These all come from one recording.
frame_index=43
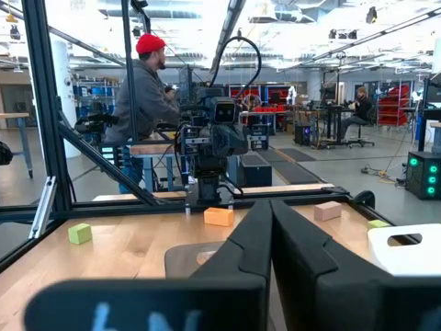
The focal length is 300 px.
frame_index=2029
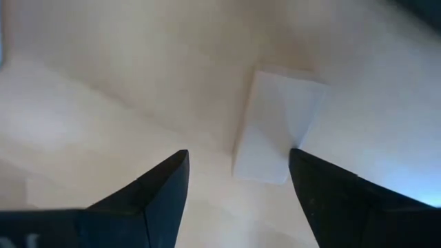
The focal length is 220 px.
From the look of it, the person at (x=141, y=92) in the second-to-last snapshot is 205 cm from the camera.
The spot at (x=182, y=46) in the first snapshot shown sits 500 cm from the camera.
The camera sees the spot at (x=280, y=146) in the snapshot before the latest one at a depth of 526 cm.
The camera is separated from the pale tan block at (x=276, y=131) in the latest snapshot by 12 cm.
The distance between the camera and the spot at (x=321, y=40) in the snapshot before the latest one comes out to 495 cm.
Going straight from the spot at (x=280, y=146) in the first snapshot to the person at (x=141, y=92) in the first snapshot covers 357 cm.
